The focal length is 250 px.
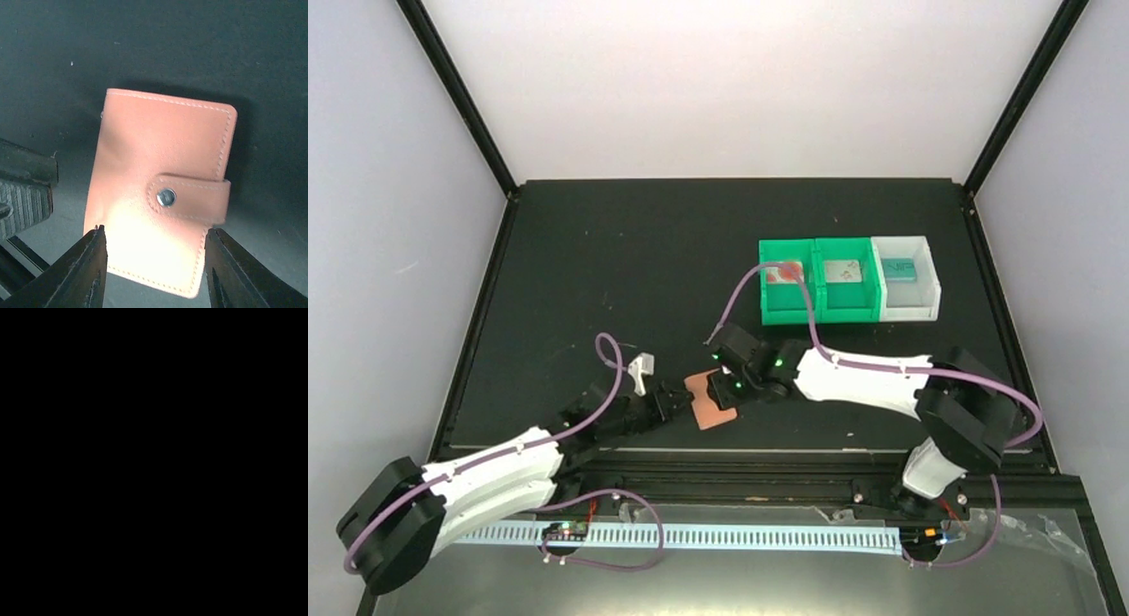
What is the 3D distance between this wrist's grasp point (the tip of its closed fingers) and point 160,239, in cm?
4.3

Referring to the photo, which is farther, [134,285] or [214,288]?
[134,285]

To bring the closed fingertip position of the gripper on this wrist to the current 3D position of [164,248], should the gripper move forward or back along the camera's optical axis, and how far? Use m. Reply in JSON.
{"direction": "forward", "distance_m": 0.041}

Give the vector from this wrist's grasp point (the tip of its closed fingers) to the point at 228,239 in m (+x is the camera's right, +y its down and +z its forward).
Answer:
(0.023, -0.006, -0.014)

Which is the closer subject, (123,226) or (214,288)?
(214,288)

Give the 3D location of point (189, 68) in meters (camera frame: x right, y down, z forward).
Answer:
(0.021, -0.051, 0.151)

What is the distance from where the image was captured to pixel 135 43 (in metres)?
0.162

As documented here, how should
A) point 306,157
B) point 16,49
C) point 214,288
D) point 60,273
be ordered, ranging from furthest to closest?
point 16,49, point 306,157, point 214,288, point 60,273

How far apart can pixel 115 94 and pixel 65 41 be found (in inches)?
2.80

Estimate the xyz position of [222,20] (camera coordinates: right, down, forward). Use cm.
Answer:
(4.0, -7.7, 14.5)

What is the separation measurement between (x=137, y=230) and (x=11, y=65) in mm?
161

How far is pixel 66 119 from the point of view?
7.02 inches

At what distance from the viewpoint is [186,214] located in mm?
131

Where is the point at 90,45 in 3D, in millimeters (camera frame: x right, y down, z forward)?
(-44, -75, 172)

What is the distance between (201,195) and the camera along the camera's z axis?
0.129m

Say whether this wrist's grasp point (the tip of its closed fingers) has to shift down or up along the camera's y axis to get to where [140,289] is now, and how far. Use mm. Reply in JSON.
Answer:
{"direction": "down", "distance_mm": 55}

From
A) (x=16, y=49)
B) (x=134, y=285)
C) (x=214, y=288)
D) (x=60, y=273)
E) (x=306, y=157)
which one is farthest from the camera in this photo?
(x=16, y=49)

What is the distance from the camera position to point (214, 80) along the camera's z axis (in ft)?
0.482

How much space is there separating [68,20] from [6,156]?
112 millimetres

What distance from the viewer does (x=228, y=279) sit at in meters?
0.073

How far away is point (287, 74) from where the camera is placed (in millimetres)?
135

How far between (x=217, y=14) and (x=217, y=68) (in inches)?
1.23

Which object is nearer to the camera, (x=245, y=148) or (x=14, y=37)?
(x=245, y=148)

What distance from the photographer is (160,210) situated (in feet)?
0.442

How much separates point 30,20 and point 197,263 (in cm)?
20.5

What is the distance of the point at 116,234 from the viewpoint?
0.143 metres

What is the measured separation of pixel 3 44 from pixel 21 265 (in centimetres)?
17.7
